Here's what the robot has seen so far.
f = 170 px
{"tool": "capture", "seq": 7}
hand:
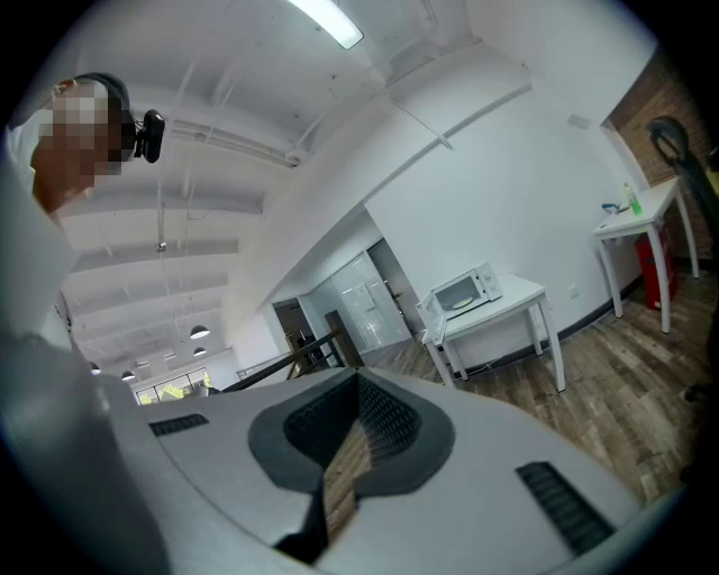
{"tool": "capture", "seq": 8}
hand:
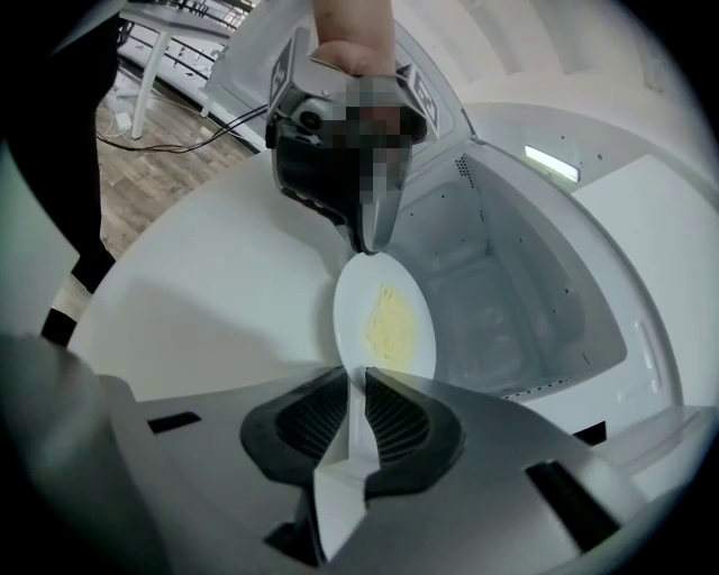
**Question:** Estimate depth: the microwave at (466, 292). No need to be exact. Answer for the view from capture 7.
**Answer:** ~1.1 m

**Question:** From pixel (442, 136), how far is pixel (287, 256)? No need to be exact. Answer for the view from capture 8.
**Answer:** ~0.3 m

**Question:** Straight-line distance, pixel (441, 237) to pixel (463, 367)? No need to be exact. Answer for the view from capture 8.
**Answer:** ~0.3 m

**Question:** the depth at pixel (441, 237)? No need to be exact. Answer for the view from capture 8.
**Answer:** ~0.3 m

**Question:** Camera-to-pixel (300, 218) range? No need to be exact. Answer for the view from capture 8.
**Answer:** ~0.2 m

